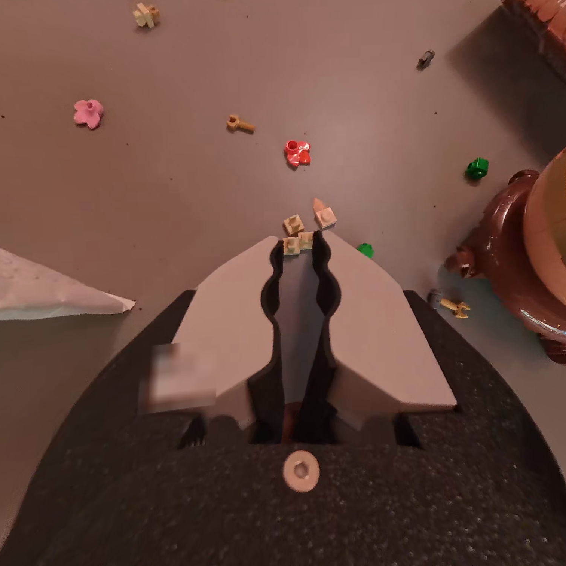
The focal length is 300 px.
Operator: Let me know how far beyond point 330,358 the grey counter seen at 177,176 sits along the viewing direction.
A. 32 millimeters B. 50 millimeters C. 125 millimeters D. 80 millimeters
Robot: D
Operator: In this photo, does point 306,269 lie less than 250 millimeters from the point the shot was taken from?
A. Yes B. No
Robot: A
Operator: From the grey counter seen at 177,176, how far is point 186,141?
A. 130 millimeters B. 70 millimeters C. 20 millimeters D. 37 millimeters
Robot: C
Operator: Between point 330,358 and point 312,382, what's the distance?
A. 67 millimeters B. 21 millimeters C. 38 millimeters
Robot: A
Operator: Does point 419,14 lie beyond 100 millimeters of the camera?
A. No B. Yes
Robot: B
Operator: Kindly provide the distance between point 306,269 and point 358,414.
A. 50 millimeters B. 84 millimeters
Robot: B
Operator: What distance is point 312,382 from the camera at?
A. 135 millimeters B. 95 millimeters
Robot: A
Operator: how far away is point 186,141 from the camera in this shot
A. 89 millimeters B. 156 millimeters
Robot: B
